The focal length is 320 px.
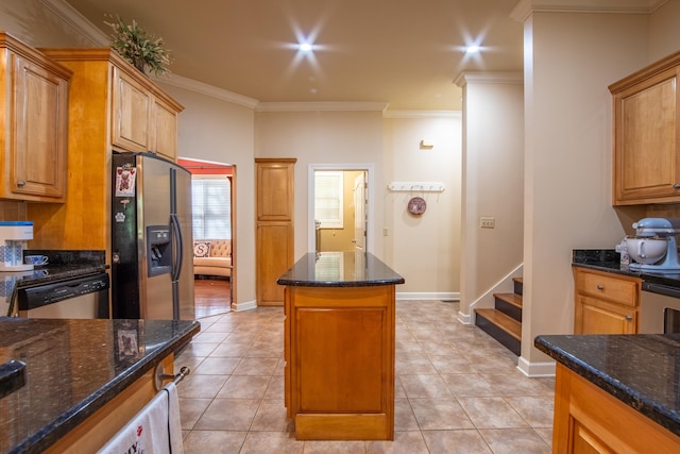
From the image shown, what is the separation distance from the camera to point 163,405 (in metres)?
0.78

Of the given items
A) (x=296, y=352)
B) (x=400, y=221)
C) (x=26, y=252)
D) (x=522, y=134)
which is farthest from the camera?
(x=400, y=221)

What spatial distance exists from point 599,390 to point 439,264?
4506mm

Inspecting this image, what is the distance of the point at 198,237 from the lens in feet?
23.7

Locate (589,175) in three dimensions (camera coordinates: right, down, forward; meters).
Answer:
(1.98, -0.41, 2.57)

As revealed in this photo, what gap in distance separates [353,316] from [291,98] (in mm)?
3679

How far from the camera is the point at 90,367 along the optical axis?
67 cm

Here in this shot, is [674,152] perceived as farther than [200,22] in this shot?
No

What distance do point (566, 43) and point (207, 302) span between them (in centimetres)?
524

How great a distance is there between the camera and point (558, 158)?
2.57 m

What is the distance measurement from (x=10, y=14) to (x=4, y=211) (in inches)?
52.7

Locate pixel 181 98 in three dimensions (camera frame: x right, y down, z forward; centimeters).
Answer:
(-194, -157, 395)

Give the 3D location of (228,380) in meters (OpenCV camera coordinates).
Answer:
(-0.87, 1.20, 2.54)

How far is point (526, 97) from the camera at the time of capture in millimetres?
2693

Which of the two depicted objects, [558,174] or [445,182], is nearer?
[558,174]

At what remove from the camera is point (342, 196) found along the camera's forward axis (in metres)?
6.54

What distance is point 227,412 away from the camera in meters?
2.11

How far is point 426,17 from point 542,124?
1349 millimetres

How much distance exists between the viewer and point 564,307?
8.49 feet

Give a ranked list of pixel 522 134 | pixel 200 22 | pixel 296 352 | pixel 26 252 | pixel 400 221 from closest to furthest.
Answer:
1. pixel 296 352
2. pixel 26 252
3. pixel 200 22
4. pixel 522 134
5. pixel 400 221

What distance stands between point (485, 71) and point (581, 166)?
5.81 ft

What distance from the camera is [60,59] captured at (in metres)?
2.28
